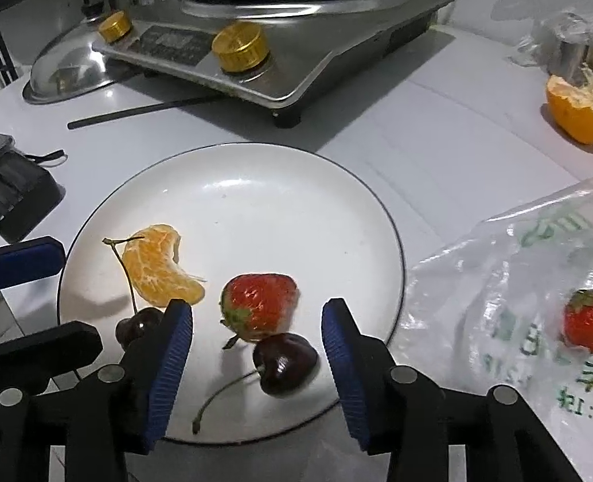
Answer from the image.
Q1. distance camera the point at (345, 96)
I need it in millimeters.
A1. The depth is 328 millimeters.

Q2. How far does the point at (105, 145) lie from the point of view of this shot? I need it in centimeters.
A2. Estimated at 30.0 centimeters.

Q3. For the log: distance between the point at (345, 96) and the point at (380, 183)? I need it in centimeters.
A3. Around 12.7 centimeters, point to point.

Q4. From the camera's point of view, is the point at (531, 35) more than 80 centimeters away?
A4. no

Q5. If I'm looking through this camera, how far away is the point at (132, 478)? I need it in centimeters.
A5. 13.1 centimeters or so.

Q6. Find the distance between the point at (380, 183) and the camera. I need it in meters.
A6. The depth is 0.251 meters.

